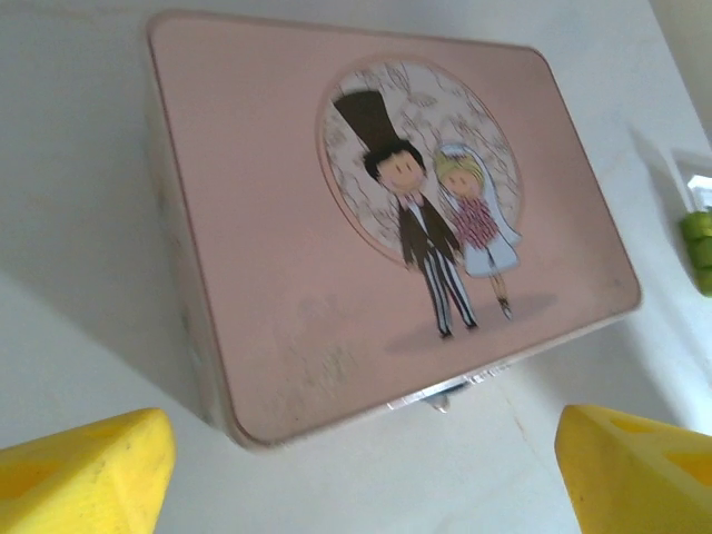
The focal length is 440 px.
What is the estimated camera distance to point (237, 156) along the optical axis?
0.17m

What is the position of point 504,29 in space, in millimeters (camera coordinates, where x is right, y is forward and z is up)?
(146, 428, 234)

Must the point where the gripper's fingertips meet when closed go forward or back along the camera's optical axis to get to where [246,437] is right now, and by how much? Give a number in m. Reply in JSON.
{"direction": "forward", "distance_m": 0.053}

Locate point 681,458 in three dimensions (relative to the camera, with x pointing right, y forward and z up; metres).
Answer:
(0.051, 0.069, -0.030)

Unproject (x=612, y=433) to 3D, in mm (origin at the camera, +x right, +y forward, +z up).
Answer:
(44, 75, -29)

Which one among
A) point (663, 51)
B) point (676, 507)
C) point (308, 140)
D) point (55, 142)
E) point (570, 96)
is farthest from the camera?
point (663, 51)

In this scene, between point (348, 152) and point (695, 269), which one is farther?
point (695, 269)

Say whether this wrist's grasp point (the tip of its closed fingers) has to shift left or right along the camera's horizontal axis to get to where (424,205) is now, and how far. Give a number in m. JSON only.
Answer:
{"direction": "right", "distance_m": 0.031}

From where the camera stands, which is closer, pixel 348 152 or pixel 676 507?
pixel 676 507

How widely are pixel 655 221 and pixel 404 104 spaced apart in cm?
36.5

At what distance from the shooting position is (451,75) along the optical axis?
0.24 meters

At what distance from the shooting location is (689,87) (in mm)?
594

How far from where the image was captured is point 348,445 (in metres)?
0.25

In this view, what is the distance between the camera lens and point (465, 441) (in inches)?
11.01

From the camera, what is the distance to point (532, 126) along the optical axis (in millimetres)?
261

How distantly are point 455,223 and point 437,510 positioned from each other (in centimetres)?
17.2

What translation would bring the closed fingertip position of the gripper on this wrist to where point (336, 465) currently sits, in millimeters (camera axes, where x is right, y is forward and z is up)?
(-13, 147, -75)

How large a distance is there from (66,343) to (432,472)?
0.21 meters

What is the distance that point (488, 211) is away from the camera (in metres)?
0.23

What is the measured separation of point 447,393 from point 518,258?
0.10 m

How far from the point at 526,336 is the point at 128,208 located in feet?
0.70

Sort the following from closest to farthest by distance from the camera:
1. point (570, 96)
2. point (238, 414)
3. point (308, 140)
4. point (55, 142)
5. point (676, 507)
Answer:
point (676, 507), point (238, 414), point (308, 140), point (55, 142), point (570, 96)

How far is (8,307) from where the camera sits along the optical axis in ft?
0.65

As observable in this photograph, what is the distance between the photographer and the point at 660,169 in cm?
48.0

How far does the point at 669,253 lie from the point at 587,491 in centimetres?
45.5

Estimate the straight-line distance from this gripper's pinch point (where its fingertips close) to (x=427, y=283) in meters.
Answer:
0.11
